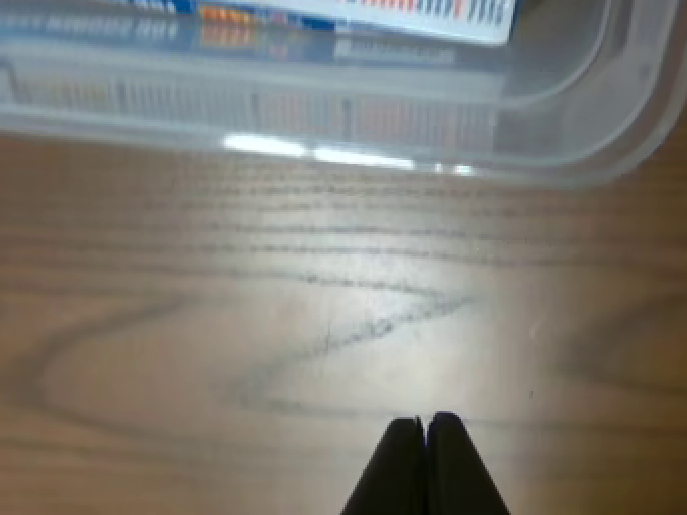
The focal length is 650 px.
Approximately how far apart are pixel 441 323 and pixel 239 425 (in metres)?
0.104

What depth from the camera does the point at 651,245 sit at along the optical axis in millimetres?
227

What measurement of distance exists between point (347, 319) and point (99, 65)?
0.126 metres

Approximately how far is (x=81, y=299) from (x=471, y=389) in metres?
0.162

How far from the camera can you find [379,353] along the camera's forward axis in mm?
266

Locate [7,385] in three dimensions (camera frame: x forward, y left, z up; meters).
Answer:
(0.301, 0.143, -0.055)

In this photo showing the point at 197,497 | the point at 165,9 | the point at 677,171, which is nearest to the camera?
the point at 165,9

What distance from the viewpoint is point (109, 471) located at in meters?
0.318

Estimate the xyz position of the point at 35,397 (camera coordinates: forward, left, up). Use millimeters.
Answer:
(302, 132, -60)

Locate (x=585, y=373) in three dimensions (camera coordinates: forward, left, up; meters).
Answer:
(0.257, -0.099, -0.047)

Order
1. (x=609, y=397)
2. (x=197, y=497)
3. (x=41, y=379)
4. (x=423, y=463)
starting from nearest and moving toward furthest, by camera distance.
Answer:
(x=423, y=463) → (x=609, y=397) → (x=41, y=379) → (x=197, y=497)

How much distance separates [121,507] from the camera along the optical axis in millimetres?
330

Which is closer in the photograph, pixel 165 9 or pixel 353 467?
pixel 165 9

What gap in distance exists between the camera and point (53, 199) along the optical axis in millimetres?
253

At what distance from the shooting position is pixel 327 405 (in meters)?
0.283

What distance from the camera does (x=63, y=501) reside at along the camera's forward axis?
333mm

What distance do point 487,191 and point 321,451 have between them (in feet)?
0.469

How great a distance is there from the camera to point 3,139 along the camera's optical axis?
0.800 ft

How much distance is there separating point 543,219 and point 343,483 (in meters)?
0.157

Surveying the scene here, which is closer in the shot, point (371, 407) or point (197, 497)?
point (371, 407)

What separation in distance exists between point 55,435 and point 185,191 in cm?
14.3

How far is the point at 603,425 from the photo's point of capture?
0.881 ft

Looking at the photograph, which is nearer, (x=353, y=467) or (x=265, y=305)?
(x=265, y=305)
